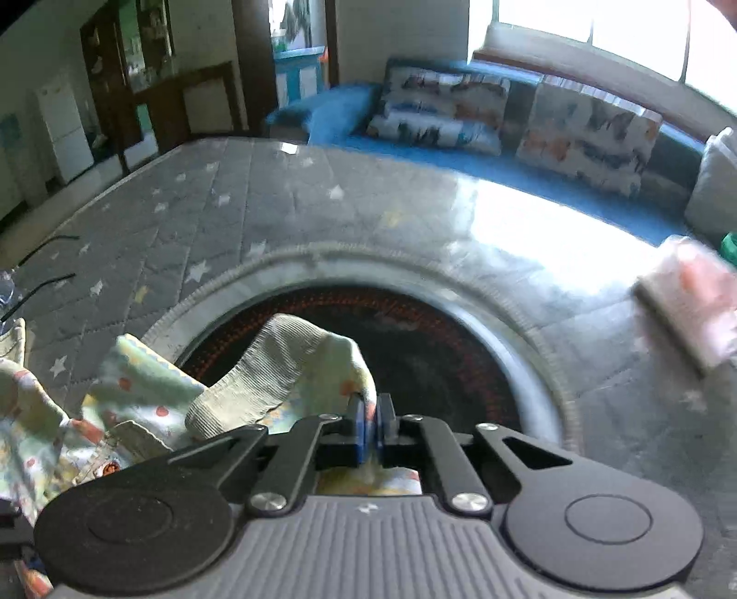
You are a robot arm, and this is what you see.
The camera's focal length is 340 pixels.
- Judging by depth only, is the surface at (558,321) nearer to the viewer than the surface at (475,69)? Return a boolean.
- true
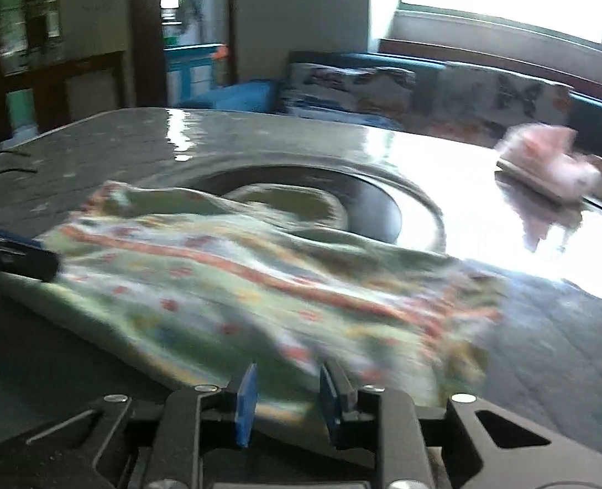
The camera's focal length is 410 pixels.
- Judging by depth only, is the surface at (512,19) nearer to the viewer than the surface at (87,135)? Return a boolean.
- false
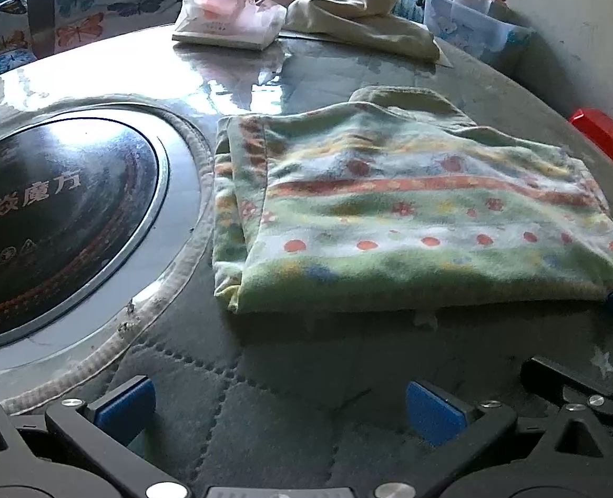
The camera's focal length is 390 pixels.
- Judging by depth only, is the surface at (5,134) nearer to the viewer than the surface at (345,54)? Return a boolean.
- true
